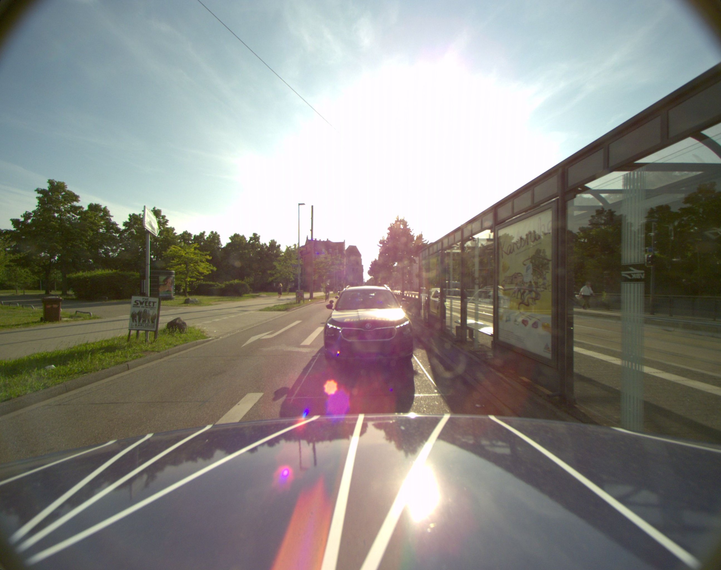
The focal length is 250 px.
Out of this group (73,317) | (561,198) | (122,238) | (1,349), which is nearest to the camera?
(561,198)

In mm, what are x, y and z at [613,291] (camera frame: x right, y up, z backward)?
(21950, -302, -22107)

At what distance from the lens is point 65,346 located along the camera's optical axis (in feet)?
21.5

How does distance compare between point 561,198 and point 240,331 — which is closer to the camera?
point 561,198

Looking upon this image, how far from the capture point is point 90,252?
3229 cm

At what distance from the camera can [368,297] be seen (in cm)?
612

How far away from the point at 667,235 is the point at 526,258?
25.0m

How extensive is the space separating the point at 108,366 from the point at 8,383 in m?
1.20

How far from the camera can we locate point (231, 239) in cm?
5147

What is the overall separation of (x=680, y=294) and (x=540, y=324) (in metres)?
28.3

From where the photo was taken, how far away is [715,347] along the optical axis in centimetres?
731

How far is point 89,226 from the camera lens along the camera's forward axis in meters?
33.0

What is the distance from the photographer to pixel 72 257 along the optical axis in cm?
2943

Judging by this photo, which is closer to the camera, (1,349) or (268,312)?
(1,349)

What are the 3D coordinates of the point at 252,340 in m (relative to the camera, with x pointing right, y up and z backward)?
(-3.50, -1.69, -8.10)

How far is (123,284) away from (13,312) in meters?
9.58

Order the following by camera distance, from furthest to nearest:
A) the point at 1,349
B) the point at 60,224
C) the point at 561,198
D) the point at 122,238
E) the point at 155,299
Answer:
1. the point at 122,238
2. the point at 60,224
3. the point at 155,299
4. the point at 1,349
5. the point at 561,198

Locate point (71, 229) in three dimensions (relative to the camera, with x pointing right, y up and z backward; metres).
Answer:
(-33.80, 6.73, -29.43)

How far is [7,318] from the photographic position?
11.5 metres

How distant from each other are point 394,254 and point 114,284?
24.9m

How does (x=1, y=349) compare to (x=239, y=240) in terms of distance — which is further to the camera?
(x=239, y=240)

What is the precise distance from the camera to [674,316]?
11343 millimetres

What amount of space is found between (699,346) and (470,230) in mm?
8409
